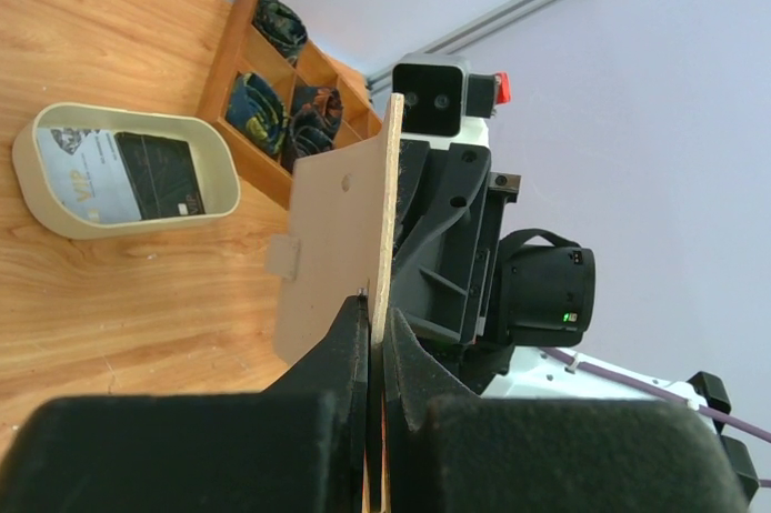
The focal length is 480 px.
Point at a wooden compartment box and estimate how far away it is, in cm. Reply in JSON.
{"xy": [247, 54], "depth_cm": 58.2}
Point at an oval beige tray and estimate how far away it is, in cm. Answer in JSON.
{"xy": [67, 113], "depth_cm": 38.0}
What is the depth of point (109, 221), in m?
0.402
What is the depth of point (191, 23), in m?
0.569
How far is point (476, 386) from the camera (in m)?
0.362
